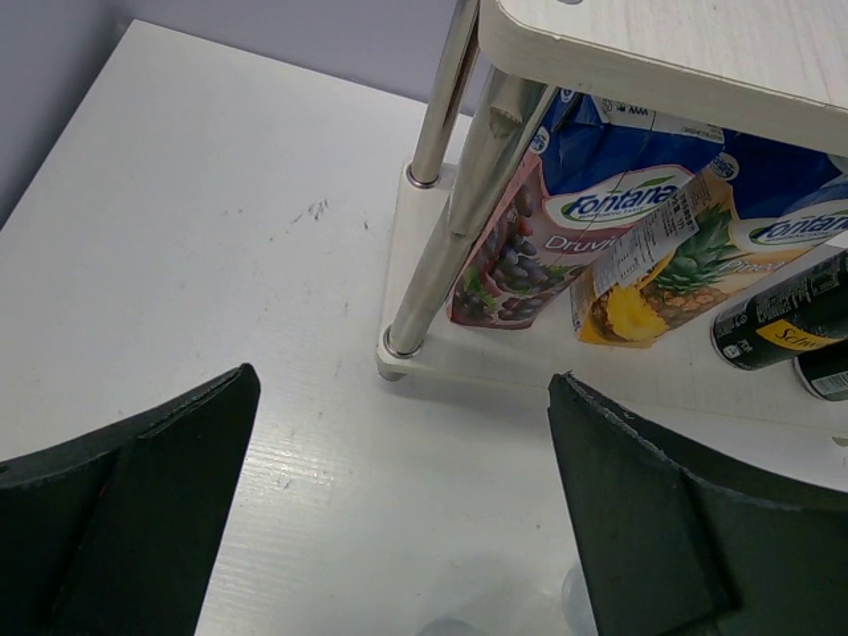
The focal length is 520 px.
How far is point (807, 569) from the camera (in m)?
0.053
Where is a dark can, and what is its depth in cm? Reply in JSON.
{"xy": [793, 318], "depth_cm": 37.4}
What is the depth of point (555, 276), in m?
0.313
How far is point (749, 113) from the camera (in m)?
0.151
